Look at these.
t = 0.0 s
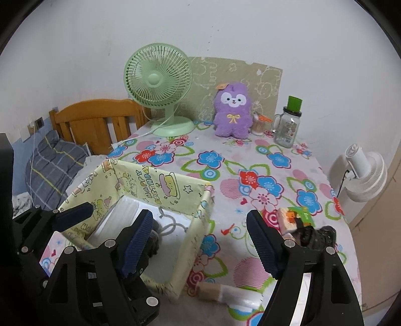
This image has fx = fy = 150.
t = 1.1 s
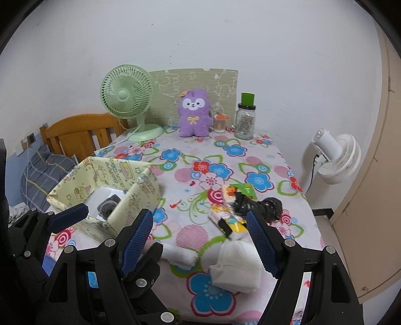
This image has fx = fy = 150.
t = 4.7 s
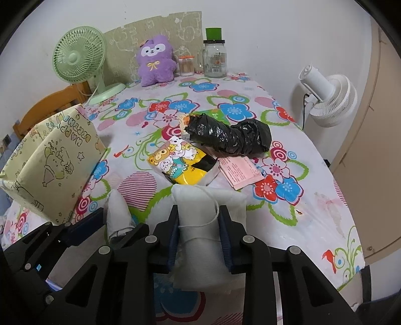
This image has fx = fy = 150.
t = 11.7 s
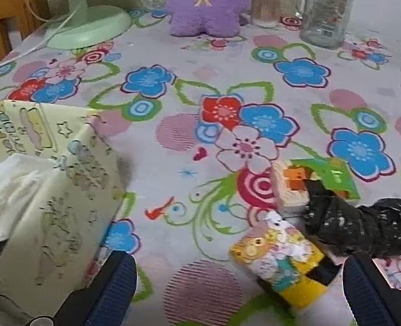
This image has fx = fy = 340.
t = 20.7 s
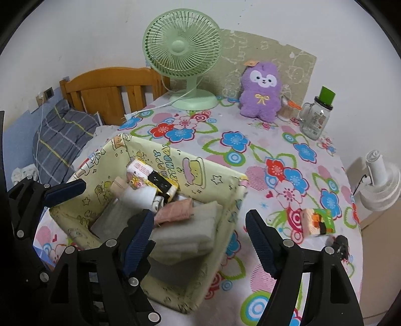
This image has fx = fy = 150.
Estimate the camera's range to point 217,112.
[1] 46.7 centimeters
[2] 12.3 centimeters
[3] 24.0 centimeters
1
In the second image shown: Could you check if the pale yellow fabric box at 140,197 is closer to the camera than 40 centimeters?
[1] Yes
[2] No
1
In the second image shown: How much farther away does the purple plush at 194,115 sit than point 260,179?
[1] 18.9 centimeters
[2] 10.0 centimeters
1
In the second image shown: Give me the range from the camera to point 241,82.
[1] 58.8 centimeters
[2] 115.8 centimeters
1
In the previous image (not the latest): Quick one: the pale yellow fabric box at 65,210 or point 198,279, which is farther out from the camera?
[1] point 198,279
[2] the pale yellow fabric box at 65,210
1
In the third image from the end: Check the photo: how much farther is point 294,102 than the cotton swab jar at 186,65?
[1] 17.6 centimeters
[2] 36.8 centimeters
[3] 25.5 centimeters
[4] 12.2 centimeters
1
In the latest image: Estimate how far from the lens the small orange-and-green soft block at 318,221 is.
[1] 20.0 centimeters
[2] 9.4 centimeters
1
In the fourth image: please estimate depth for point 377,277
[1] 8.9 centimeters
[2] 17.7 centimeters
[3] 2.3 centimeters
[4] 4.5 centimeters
1
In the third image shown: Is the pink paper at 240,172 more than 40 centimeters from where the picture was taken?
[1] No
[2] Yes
1
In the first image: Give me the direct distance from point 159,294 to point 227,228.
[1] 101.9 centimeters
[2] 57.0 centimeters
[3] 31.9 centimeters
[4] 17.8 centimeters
4
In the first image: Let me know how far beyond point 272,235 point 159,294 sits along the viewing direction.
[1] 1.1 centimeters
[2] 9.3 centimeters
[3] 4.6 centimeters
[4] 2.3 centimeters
4
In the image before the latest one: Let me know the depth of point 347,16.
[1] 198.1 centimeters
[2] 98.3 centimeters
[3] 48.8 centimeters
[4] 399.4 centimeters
3
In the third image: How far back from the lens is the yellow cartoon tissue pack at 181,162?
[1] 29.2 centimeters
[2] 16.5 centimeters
2
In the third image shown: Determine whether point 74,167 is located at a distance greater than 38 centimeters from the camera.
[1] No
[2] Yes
1
